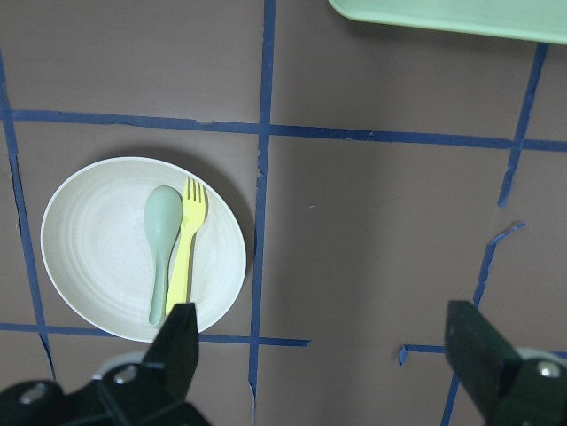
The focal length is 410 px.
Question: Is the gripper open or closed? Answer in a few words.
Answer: The gripper is open.

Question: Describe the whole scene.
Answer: A white round plate holding a pale green spoon and a yellow fork sits on a grey-brown surface marked with lines of blue tape. Part of a light green object shows at the top right edge. Two dark gripper fingers reach in from the bottom corners.

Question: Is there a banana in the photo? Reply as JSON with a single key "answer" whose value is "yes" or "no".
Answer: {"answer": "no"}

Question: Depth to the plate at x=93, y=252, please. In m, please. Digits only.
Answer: 0.424

